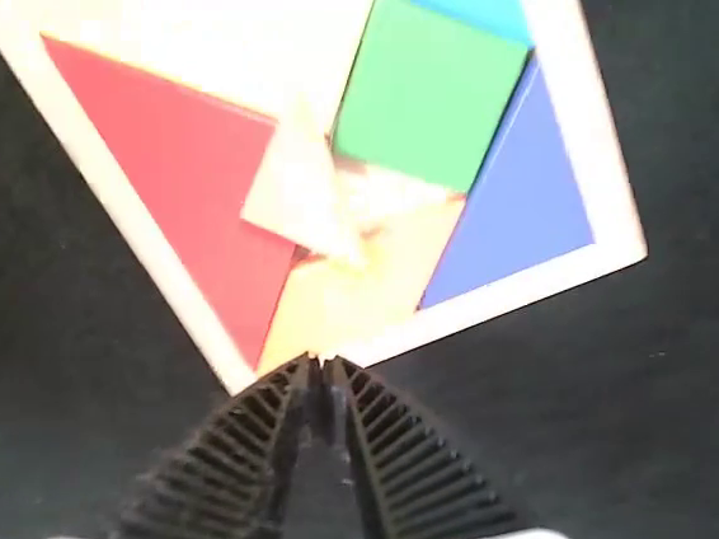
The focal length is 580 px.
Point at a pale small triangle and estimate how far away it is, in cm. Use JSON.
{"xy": [297, 192], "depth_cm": 14.2}
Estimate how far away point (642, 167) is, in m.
0.148
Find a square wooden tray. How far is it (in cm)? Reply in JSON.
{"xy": [610, 153], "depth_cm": 14.0}
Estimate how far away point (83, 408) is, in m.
0.178
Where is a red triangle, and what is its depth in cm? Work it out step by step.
Position in the image: (174, 165)
Endpoints: (145, 205), (270, 124)
Size in the image = √((270 − 145)² + (205 − 124)²) = 149 px
True size ≈ 3.8 cm
Distance = focal length × true size / size in the image = 580 × 3.8 / 149 = 14.8 cm
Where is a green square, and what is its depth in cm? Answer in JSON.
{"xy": [436, 102], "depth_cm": 13.3}
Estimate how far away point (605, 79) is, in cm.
13.9
